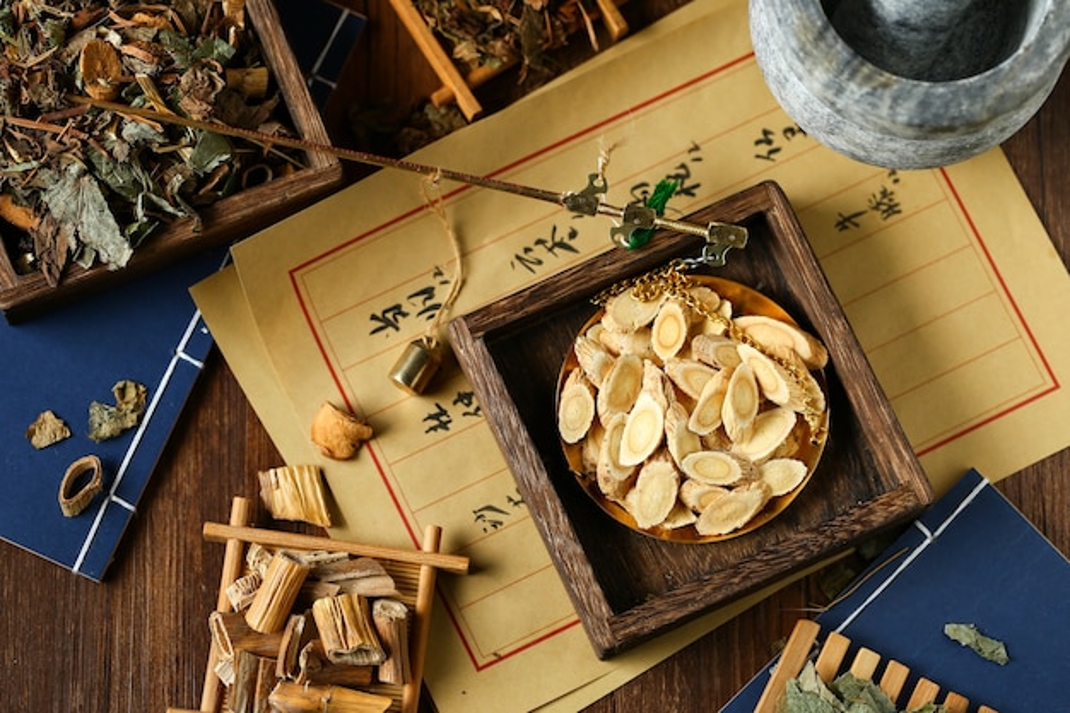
**Question:** Please estimate the real-world length of the cut bamboo segment at x=277, y=594, taking its longest visible dimension. I need it in cm.
**Answer:** 3.0

**Question:** Set the gripper width for the cut bamboo segment at x=277, y=594: how wide is it (cm)?
**Answer:** 1.4

**Question:** How far does the camera sit from the wooden tray at x=631, y=559 (cm)?
**Answer:** 71.5

